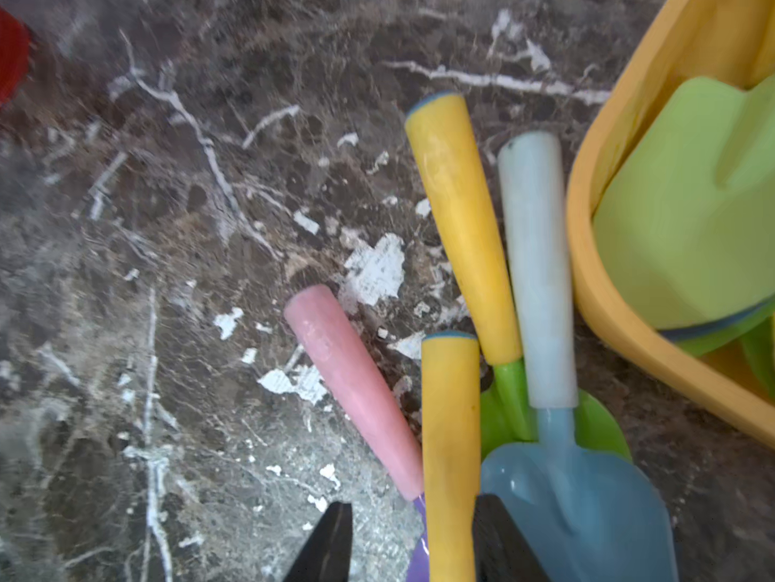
(1) Approach-axis distance from fingertips to the yellow handle at (444, 145), please. Use inches.
Solution: Approx. 3.3 inches
(2) Before grasping, in my camera's picture, do I need to go up or down to point straight at the yellow handle at (444, 145)?
Solution: Up
(3) You're trying to reach the yellow handle at (444, 145). Move left or right?
Solution: Right
